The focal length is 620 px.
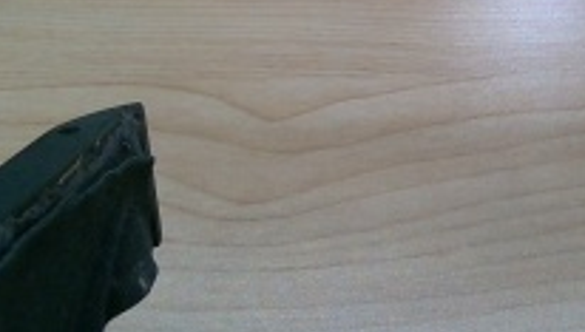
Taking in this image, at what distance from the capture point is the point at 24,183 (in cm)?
7.0

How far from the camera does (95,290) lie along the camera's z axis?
0.079 metres

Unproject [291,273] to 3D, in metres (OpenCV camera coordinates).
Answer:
(0.000, 0.022, 0.131)

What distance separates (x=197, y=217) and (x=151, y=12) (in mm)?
75

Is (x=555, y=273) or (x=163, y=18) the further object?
(x=163, y=18)

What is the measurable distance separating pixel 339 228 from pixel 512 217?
0.127ft

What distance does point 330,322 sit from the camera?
0.124 metres

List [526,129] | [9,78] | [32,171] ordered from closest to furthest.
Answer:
1. [32,171]
2. [526,129]
3. [9,78]

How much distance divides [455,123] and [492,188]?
2.1 centimetres

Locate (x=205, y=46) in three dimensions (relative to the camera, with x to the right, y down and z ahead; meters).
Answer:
(-0.024, -0.033, 0.176)

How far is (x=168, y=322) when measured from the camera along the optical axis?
128 millimetres

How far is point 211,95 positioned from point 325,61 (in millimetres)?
31

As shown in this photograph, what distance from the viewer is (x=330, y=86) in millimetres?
163

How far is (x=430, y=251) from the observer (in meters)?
0.130

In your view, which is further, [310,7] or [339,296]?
[310,7]

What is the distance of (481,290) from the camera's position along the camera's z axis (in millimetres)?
124

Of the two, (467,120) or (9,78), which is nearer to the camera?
(467,120)

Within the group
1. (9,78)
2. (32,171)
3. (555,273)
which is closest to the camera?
(32,171)

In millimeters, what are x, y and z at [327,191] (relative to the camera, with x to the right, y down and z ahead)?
(8, 6, 143)

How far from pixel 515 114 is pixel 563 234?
0.036 meters

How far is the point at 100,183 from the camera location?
0.077 meters

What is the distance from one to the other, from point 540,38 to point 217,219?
0.338ft

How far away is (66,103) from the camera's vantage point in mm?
168
